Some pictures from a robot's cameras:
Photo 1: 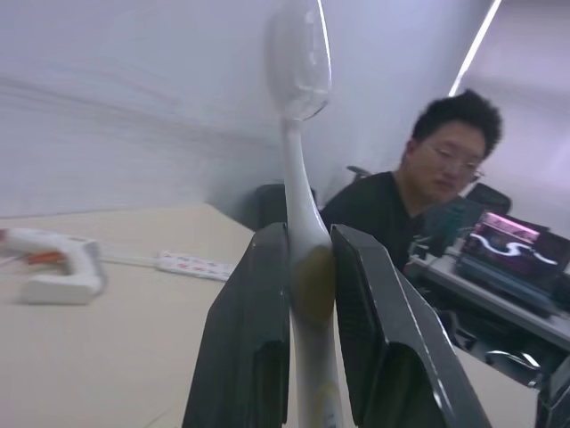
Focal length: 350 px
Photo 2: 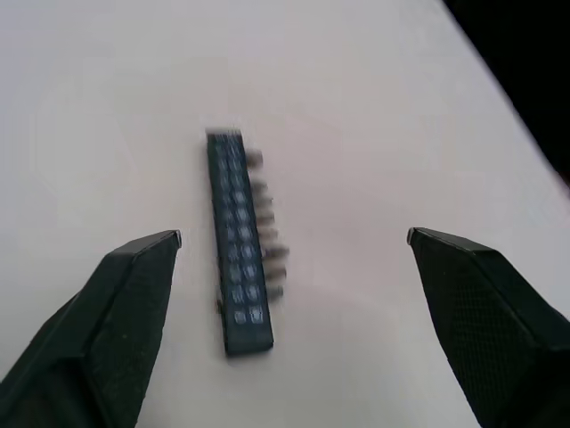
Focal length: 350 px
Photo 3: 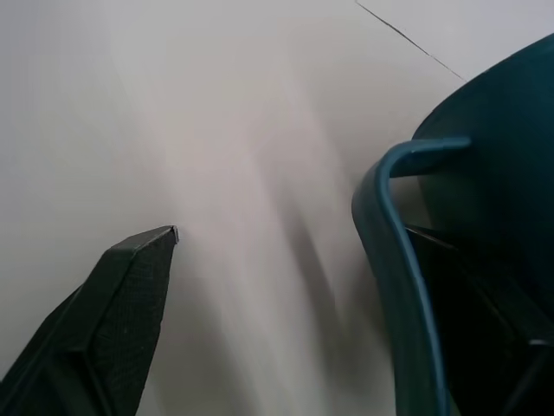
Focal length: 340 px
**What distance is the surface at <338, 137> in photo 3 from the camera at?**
Roughly 12.4 cm.

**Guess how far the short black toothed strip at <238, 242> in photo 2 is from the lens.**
Roughly 13.3 cm.

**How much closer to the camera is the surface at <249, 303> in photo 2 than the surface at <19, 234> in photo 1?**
30.7 cm.

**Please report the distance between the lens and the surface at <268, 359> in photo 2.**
Roughly 11.6 cm.

